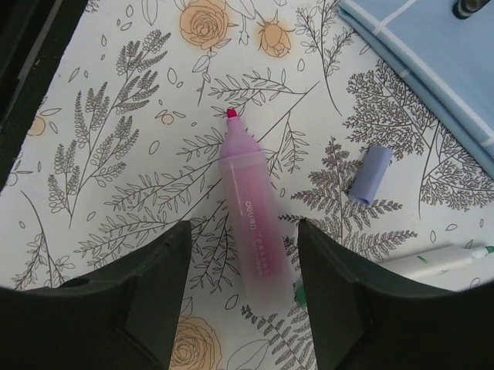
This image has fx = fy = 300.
Operator: With the purple-blue cap seen at (369, 175) in the right hand and the pink marker seen at (252, 210) in the left, each pinched across its width, which hand has the smaller gap between its fingers, right arm or left arm?
A. left arm
B. right arm
Robot: B. right arm
Operator: If the image is turned a quarter turn clockwise, does the pink marker seen at (252, 210) end up lower or higher than the purple-blue cap seen at (369, 175)?
A. higher
B. lower
Robot: A. higher
Operator: Suppose a camera move to centre the purple-blue cap seen at (369, 175) is too small. Which side of centre will the purple-blue cap seen at (369, 175) still be on, left or right?
A. right
B. left
Robot: A. right
